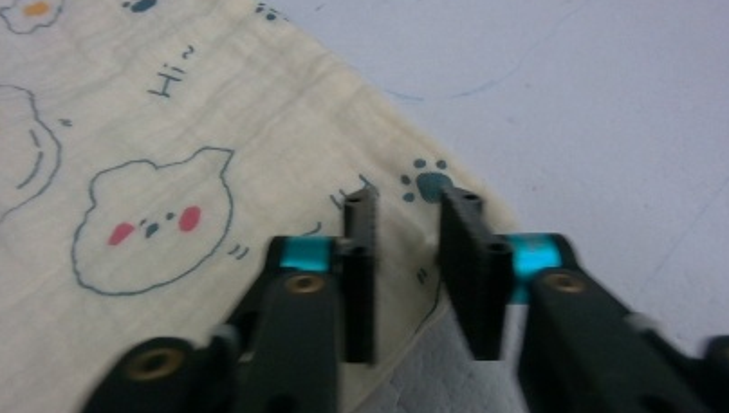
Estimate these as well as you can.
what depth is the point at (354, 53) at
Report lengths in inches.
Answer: 5.7 inches
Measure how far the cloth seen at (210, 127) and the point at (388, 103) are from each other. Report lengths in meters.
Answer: 0.057 meters
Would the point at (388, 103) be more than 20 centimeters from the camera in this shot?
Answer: nope
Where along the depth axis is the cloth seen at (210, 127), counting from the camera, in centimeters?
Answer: 12.4 centimeters
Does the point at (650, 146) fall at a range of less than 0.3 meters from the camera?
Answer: yep
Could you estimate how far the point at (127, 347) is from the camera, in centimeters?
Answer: 9.1 centimeters
